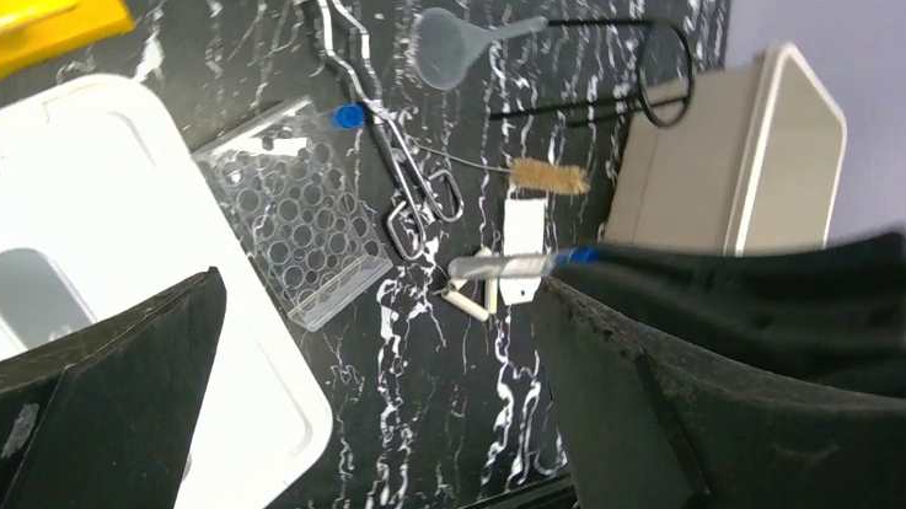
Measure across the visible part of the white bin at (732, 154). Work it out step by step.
Physical size ≈ 23.7 cm
Edges: (628, 136), (843, 157)
Size in pixels = √((843 − 628)² + (157 − 136)²) = 216 px
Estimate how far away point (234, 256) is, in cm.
33.1
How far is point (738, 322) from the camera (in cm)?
19.0
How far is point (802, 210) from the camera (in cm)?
58.5
